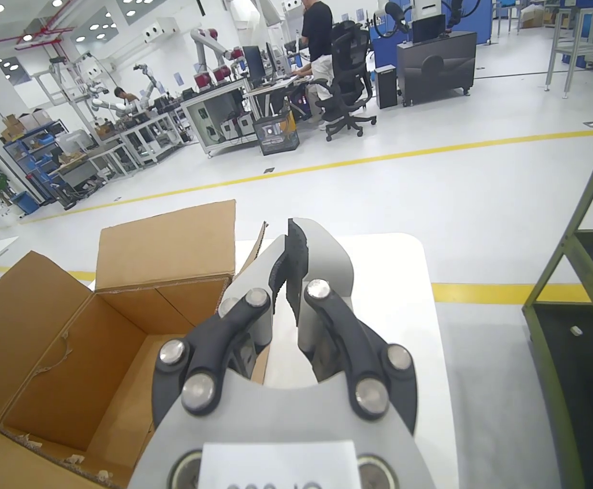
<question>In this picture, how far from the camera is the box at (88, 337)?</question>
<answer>About 38.1 cm.</answer>
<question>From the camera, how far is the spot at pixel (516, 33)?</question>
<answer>About 406.3 cm.</answer>
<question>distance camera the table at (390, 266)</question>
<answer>About 45.2 cm.</answer>
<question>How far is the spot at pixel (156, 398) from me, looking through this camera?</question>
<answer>About 6.0 cm.</answer>
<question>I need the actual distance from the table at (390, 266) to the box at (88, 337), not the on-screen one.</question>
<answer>About 56.6 cm.</answer>
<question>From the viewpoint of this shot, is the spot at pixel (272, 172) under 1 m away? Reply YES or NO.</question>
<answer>NO.</answer>
